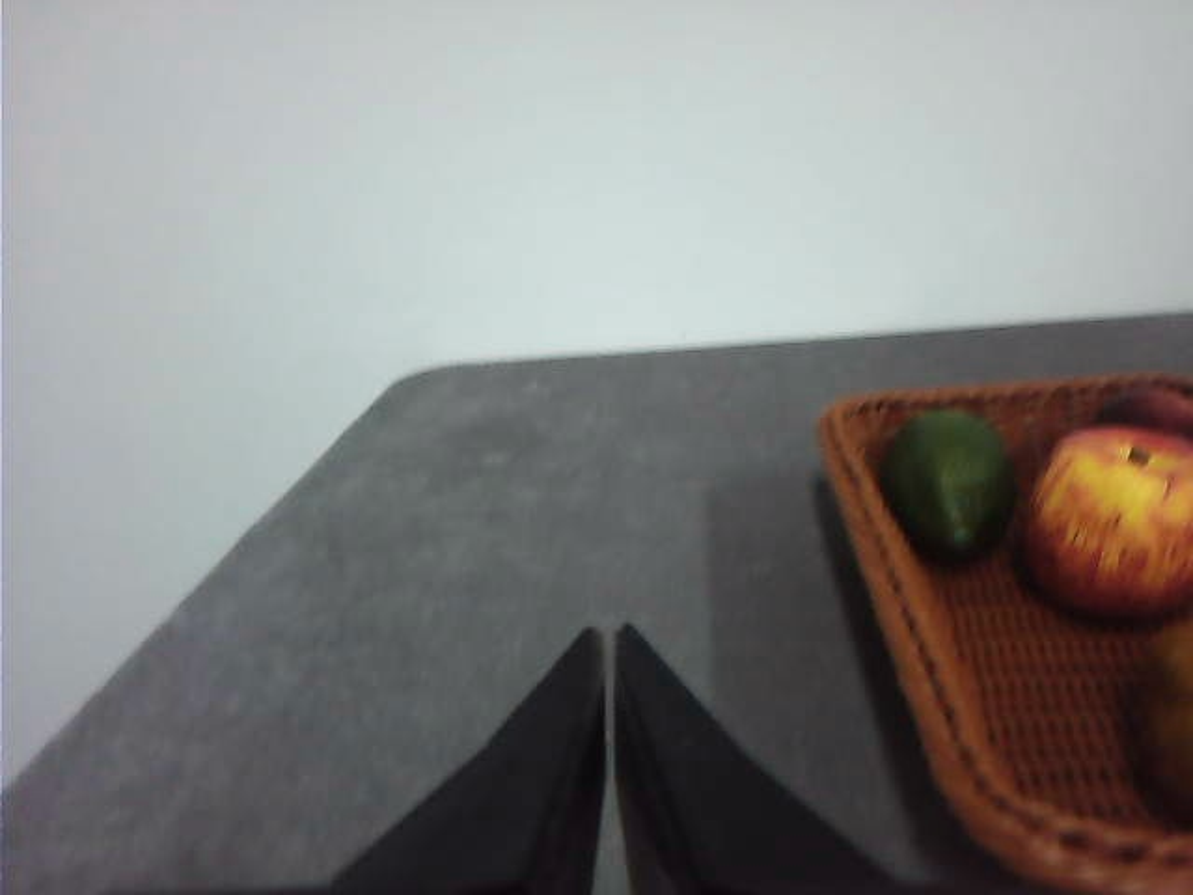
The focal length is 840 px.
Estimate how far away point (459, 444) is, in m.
0.603
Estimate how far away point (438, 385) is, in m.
0.738
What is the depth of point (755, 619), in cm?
37.9
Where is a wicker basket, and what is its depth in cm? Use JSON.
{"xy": [1016, 685], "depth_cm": 31.2}
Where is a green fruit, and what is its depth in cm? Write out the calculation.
Position in the image: (946, 465)
Endpoints: (917, 415), (983, 547)
Size in pixels = √((983 - 917)² + (547 - 415)²) = 148 px
True size ≈ 6.9 cm
Distance from the camera = focal length · true size / size in pixels = 840 · 6.9 / 148 = 39.2 cm
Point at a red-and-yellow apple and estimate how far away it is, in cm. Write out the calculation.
Position in the image: (1108, 536)
Endpoints: (1109, 427), (1109, 614)
Size in pixels = 614 - 427 = 187 px
True size ≈ 7.3 cm
Distance from the camera = focal length · true size / size in pixels = 840 · 7.3 / 187 = 32.8 cm
